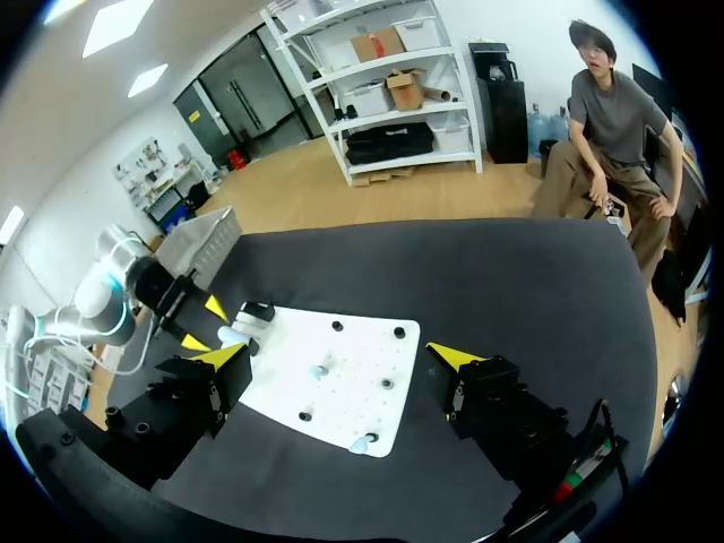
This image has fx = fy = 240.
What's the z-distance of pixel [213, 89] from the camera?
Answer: 284.4 centimetres.
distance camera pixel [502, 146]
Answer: 144.9 centimetres.
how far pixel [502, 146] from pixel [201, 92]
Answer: 464.2 centimetres.
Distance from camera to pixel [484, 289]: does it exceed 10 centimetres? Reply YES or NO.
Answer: YES.
